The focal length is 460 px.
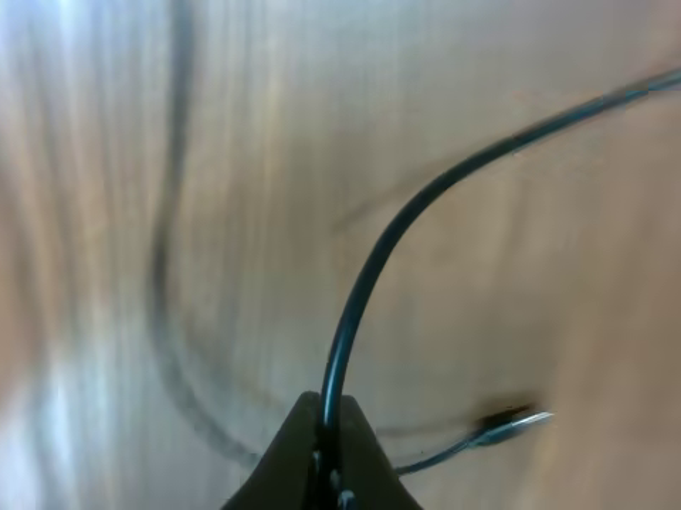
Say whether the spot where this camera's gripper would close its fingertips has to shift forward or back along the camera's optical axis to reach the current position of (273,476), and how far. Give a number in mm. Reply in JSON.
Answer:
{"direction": "back", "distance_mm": 35}

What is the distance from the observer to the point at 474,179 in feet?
0.580

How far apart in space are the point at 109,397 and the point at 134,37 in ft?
0.516

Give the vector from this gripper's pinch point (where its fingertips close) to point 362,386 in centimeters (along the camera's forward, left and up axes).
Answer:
(11.7, -1.3, -2.6)

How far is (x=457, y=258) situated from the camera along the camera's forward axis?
189 mm

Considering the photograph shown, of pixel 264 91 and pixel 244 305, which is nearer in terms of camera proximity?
pixel 264 91

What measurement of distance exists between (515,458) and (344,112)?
0.612 ft

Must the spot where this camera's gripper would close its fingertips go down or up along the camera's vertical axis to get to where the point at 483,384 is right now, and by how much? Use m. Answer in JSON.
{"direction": "down", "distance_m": 0.026}

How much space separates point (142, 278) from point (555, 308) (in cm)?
17.5

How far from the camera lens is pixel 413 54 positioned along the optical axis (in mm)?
160

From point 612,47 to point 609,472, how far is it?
0.202 m

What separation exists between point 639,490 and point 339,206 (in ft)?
0.717

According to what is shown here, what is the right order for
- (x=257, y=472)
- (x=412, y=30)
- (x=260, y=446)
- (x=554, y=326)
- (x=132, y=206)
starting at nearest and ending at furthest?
(x=257, y=472) → (x=412, y=30) → (x=132, y=206) → (x=554, y=326) → (x=260, y=446)

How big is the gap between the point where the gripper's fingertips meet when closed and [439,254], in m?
0.108

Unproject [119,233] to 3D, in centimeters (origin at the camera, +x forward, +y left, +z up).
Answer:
(18.3, 8.9, 0.9)

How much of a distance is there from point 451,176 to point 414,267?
0.039 meters

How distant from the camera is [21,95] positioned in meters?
0.163

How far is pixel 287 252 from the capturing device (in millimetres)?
187

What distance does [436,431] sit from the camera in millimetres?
222

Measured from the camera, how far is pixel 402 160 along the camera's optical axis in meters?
0.174

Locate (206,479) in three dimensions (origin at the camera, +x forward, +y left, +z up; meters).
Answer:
(0.232, 0.068, -0.115)

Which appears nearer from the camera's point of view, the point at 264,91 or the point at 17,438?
the point at 264,91

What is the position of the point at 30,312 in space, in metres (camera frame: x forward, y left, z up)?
(0.196, 0.135, -0.025)

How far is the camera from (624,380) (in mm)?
213

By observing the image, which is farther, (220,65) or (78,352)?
(78,352)

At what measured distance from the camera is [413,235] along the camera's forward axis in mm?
185

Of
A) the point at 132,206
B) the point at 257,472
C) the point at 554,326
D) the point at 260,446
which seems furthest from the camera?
the point at 260,446
